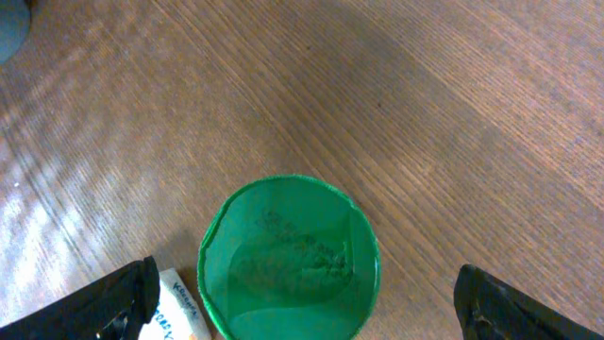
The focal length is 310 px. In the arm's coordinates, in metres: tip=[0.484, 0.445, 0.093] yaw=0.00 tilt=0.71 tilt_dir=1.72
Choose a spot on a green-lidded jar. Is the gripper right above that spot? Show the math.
Green-lidded jar: pixel (287, 257)
Spot straight below the gripper: (303, 278)
Error right in the picture ≈ -0.006 m
Error up in the picture ≈ 0.007 m
Picture right, in the arm's axes = (cos(yaw), sin(yaw)) = (cos(0.00), sin(0.00)) = (1.000, 0.000)
Picture up, in the arm's axes = (-sin(yaw), cos(yaw)) = (0.000, 1.000)
Move = error right · picture right + error up · picture up = -0.006 · (1.000, 0.000) + 0.007 · (0.000, 1.000) = (-0.006, 0.007) m
Goal = tip + move = (0.484, 0.445) + (-0.006, 0.007) = (0.478, 0.452) m
Distance to move = √((-0.006)² + 0.007²) = 0.009 m
Lined up (within 0.02 m)? 0.009 < 0.02, so yes
